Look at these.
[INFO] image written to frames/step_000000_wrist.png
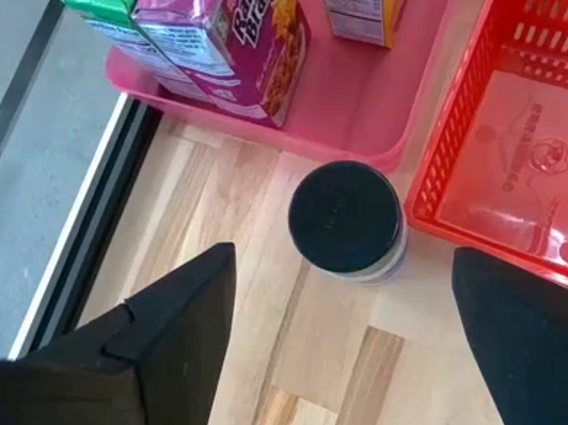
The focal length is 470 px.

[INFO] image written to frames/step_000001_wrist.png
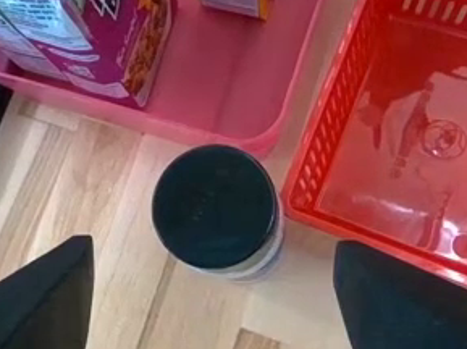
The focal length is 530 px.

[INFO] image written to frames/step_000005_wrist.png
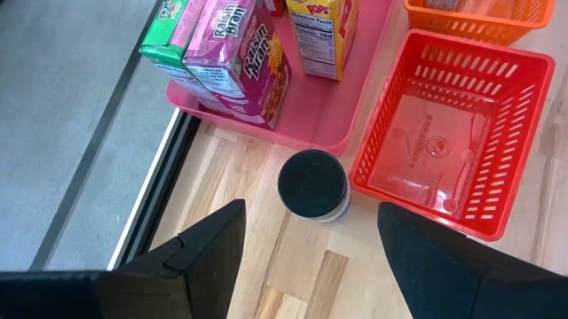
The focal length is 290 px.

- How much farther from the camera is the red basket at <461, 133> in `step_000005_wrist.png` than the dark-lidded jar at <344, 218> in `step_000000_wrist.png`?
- 0.091m
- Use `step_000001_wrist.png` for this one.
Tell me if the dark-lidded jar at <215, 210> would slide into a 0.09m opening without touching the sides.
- yep
